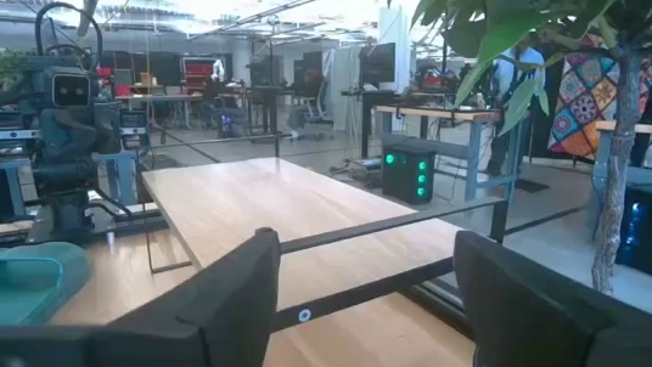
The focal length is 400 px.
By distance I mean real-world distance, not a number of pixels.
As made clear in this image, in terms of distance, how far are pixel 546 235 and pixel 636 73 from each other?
322.9cm

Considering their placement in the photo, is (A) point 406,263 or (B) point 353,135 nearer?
(A) point 406,263

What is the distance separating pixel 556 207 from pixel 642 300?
1.54 m

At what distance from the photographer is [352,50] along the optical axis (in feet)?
15.84

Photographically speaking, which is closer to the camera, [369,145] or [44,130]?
[44,130]

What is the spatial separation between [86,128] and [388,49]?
4169 mm

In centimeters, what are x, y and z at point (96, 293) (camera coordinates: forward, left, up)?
(50.0, 29.5, -14.2)

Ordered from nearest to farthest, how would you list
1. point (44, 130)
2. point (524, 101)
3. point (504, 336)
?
point (504, 336) → point (524, 101) → point (44, 130)

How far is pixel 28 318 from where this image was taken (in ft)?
1.33

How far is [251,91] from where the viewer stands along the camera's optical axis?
15.694ft

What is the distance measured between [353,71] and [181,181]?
4680mm

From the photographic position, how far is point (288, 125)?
192.78 inches

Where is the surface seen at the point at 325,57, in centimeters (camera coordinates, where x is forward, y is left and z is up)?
(490.3, 0.7, 155.5)

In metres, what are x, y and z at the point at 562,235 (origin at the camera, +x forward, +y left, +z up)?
(2.986, -1.817, -0.398)

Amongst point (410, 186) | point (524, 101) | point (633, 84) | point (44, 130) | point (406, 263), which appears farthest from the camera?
point (410, 186)

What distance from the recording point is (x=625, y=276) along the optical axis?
2.38 m

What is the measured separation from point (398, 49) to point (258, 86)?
1709 millimetres

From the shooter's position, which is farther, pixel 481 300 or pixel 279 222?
pixel 279 222

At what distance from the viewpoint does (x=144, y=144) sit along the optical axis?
605mm

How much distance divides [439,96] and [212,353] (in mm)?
3924

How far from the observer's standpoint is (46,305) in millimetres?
438

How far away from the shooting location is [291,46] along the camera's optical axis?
482.1 centimetres

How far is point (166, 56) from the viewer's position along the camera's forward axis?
446.2 centimetres
